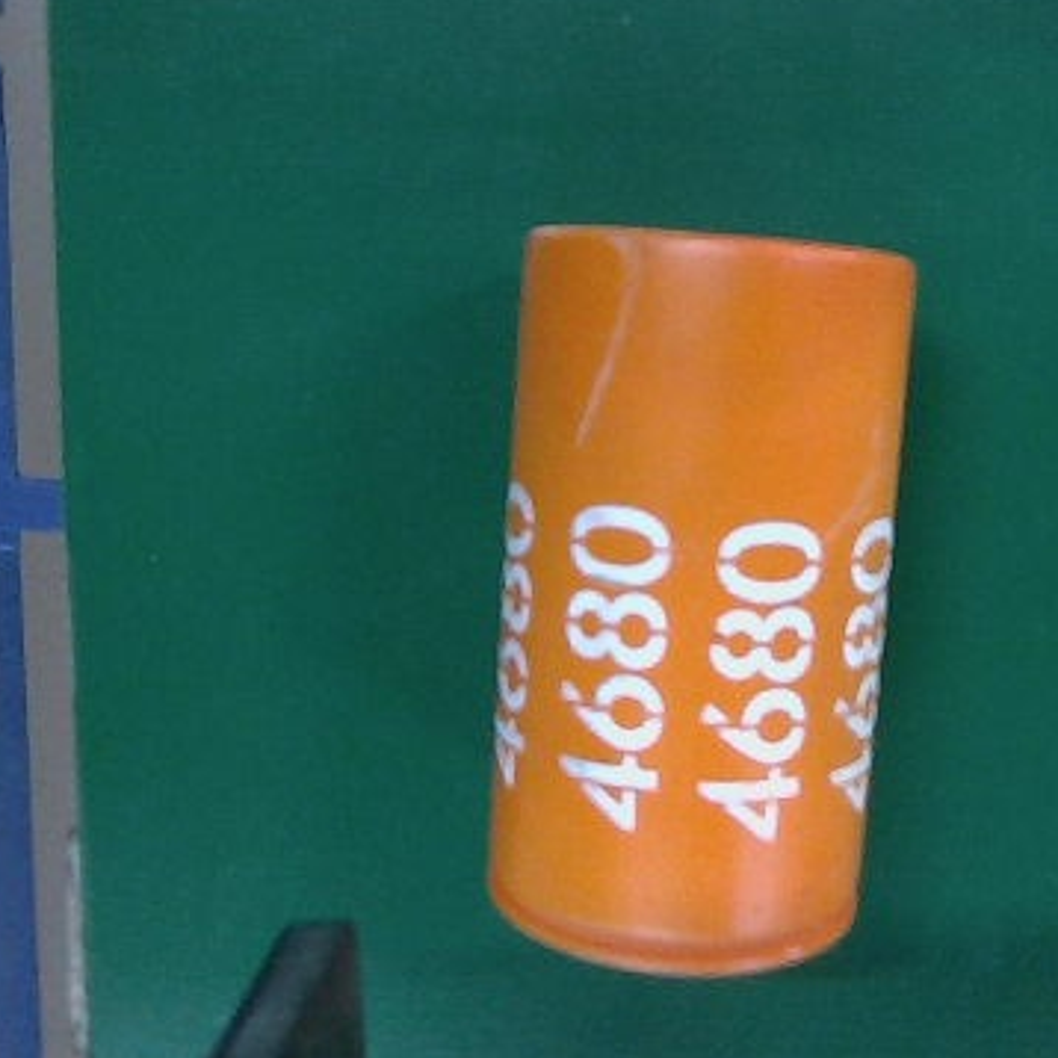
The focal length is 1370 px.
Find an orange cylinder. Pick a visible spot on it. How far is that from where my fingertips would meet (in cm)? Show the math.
Where the fingertips would meet: at (768, 947), depth ≈ 16.0 cm
Orange cylinder: at (710, 379), depth ≈ 13.9 cm
Ahead = object depth - fingertip depth = 13.9 - 16.0 = -2.1 cm
Right of the fingertips ≈ -0.7 cm
Down from the fingertips ≈ -6.5 cm
Distance = √(ahead² + right² + down²) = √((-2.1)² + (-0.7)² + (-6.5)²) = 6.9 cm
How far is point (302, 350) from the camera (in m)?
0.180
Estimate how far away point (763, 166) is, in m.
0.178
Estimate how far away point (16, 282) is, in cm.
24.9
